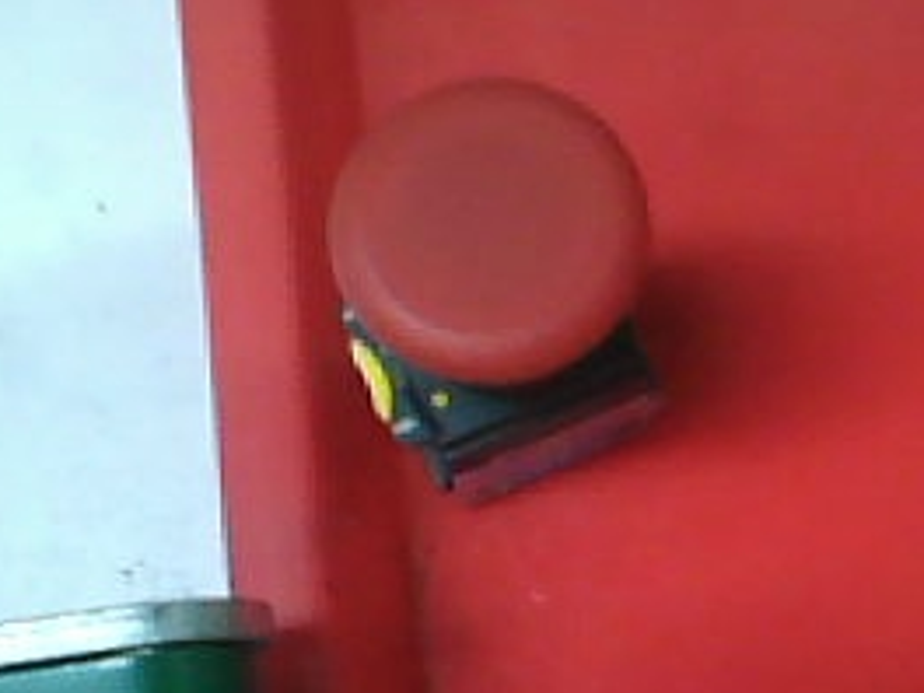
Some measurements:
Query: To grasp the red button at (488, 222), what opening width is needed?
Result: 38 millimeters
